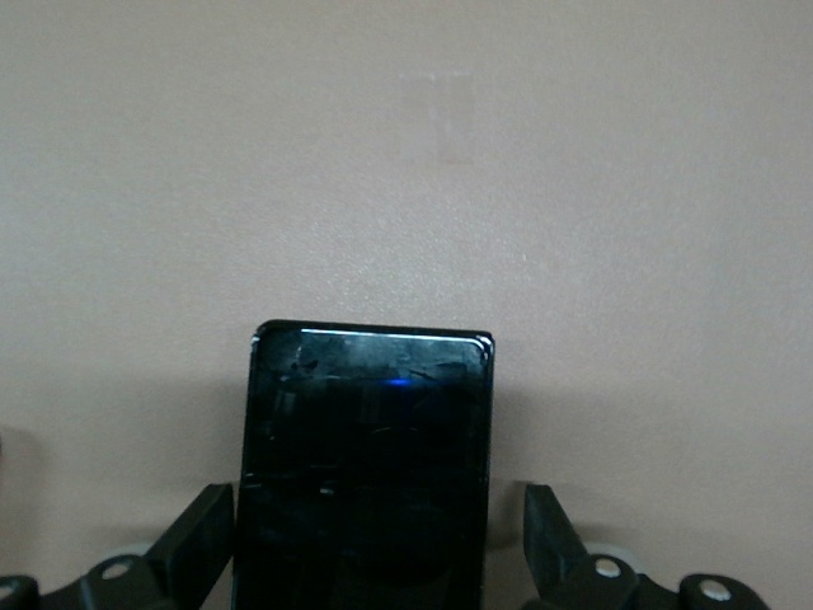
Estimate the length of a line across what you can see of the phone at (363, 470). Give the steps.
Actual span ≈ 6.7 cm
Opposite edges: (242, 463), (487, 478)
Apparent span = √((487 − 242)² + (478 − 463)²) = 245 px
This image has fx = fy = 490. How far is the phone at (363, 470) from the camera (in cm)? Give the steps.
Distance from the camera = focal length × actual span ÷ apparent span = 490 × 6.7 ÷ 245 = 13.4 cm
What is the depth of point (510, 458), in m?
0.149
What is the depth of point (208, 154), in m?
0.153
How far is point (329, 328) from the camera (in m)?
0.136
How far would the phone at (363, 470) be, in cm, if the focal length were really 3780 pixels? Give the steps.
Distance from the camera = focal length × actual span ÷ apparent span = 3780 × 6.7 ÷ 245 = 103.4 cm
